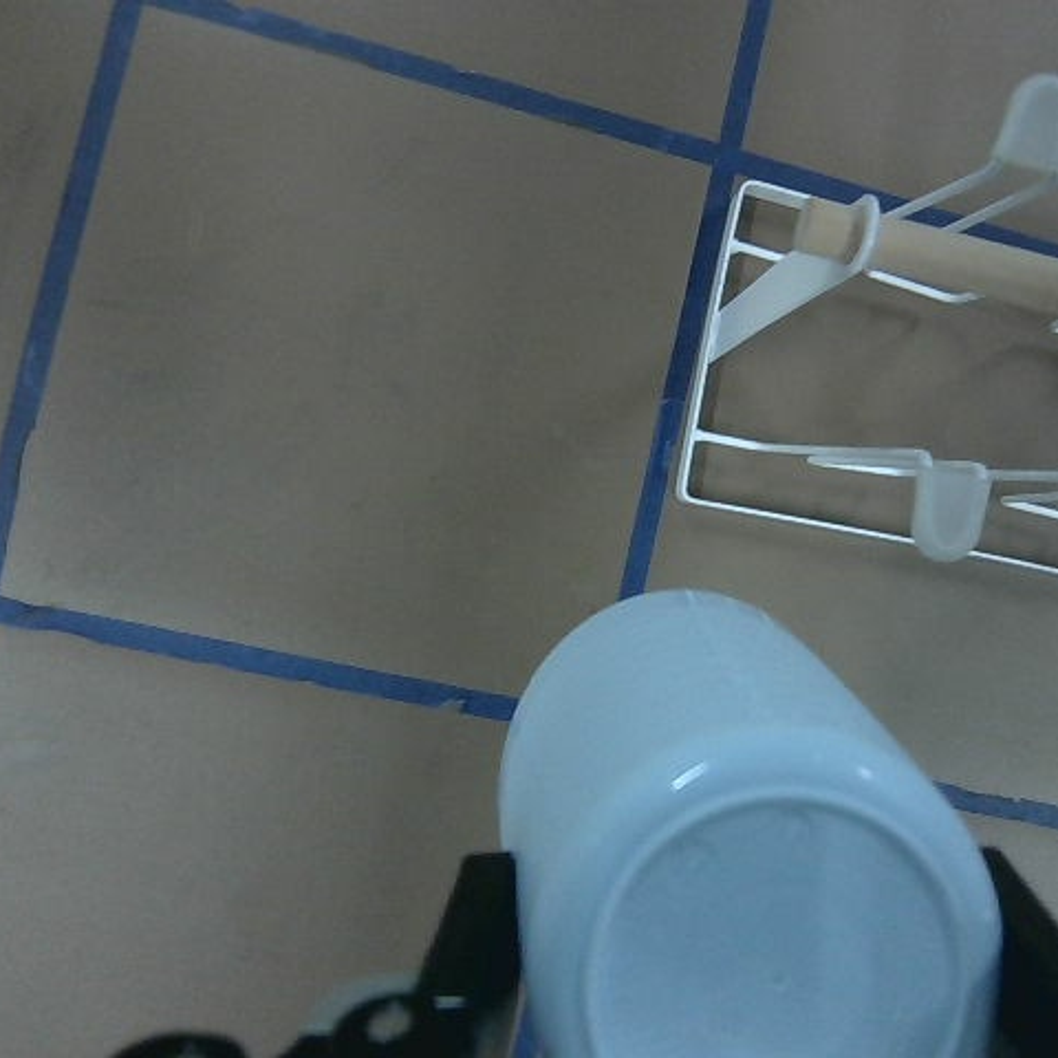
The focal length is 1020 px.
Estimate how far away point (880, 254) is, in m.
0.254
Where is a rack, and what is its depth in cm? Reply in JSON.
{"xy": [1003, 270], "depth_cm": 26.0}
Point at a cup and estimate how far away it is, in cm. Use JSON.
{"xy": [737, 880], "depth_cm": 13.2}
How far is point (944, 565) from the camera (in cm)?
43.8
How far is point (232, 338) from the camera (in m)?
0.393
